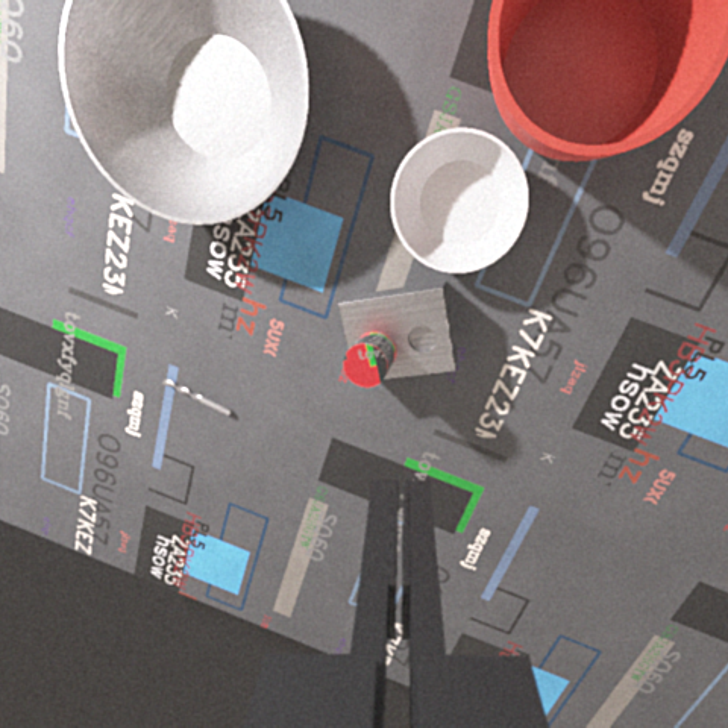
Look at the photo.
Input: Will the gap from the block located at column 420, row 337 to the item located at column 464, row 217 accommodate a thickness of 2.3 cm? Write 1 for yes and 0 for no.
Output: 0
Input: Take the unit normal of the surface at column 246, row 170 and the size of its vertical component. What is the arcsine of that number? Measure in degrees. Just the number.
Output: 52
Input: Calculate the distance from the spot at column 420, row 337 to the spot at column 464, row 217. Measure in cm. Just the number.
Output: 8.6
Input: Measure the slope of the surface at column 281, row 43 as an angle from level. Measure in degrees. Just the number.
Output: 44
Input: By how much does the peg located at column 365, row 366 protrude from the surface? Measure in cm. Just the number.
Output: 3.2
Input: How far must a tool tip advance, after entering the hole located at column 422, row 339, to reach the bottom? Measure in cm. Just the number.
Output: 0.5
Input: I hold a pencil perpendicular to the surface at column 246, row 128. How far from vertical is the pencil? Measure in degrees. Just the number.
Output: 0
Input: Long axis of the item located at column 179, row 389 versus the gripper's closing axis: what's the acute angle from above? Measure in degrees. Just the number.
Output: 24
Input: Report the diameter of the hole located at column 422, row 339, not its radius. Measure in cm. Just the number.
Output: 1.9
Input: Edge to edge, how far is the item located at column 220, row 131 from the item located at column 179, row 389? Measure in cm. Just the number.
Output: 14.9
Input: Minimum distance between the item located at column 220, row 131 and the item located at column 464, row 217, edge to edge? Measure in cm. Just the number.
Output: 6.0
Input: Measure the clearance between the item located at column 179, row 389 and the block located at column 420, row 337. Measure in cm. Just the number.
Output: 12.6
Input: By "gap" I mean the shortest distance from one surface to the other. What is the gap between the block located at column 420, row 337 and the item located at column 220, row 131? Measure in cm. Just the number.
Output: 8.0
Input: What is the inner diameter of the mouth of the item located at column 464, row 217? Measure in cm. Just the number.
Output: 8.2
